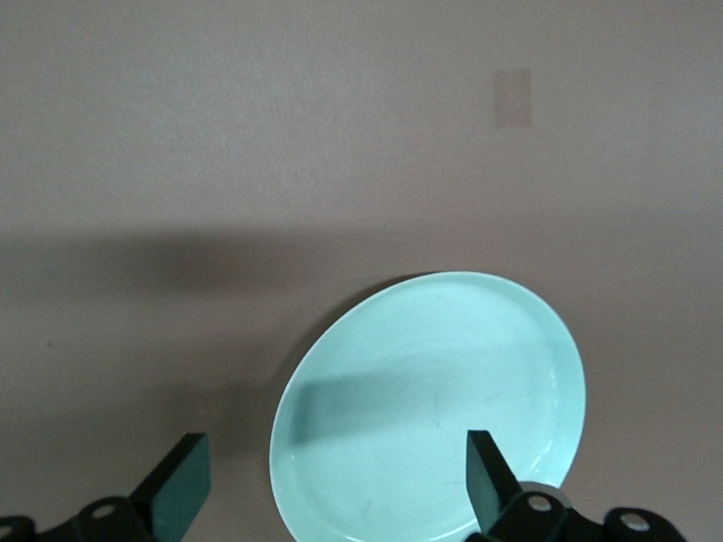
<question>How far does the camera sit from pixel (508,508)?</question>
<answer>around 10.4cm</answer>
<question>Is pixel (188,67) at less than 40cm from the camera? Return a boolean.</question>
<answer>true</answer>
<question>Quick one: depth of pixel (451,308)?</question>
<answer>around 23.8cm</answer>
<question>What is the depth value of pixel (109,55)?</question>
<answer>around 17.8cm</answer>
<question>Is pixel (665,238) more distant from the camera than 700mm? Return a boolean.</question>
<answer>false</answer>
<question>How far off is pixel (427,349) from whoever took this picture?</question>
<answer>around 24.0cm</answer>
